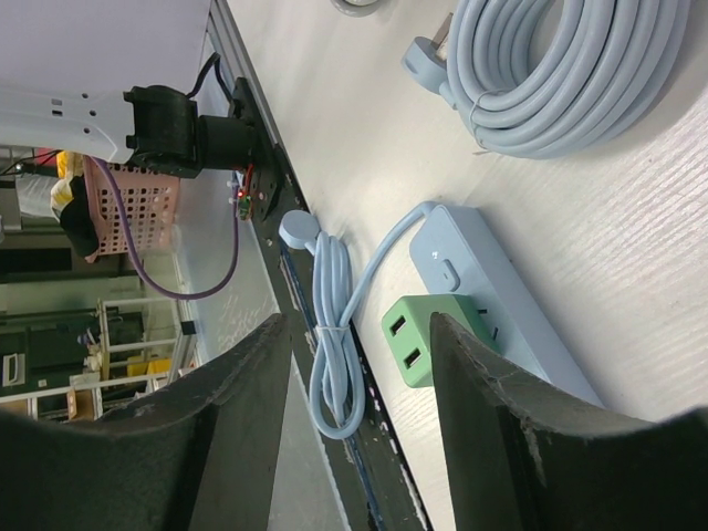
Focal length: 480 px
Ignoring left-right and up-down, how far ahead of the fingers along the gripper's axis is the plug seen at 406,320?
Around 4.1 centimetres
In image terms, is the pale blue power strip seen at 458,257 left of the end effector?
Nope
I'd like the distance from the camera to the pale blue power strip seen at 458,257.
Around 25.9 centimetres
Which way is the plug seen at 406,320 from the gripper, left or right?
Right
